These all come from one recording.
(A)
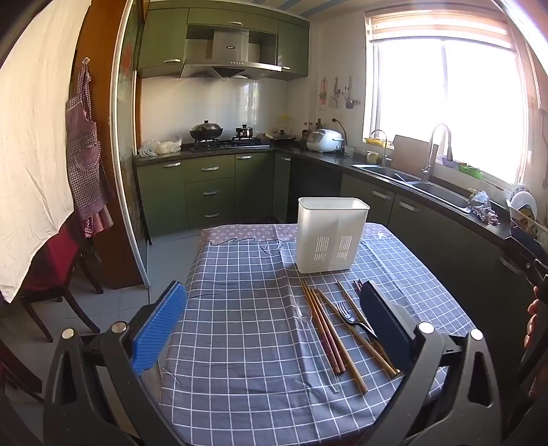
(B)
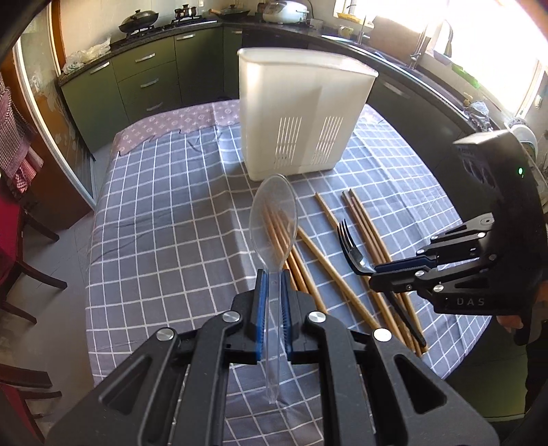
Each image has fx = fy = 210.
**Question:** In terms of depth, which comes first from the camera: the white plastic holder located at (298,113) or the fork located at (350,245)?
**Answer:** The white plastic holder

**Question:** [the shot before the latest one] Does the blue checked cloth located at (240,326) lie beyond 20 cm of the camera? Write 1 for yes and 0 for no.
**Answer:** 1

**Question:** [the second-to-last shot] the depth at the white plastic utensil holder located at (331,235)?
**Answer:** Approx. 41.2 cm

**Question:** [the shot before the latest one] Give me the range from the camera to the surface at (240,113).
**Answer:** Approx. 212.2 cm

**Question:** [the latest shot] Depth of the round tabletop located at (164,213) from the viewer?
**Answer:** Approx. 23.5 cm

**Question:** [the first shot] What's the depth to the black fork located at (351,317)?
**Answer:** Approx. 33.8 cm

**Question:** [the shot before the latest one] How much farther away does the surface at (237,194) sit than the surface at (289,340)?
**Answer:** Approx. 166.6 cm

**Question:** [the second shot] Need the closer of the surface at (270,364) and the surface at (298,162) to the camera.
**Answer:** The surface at (270,364)

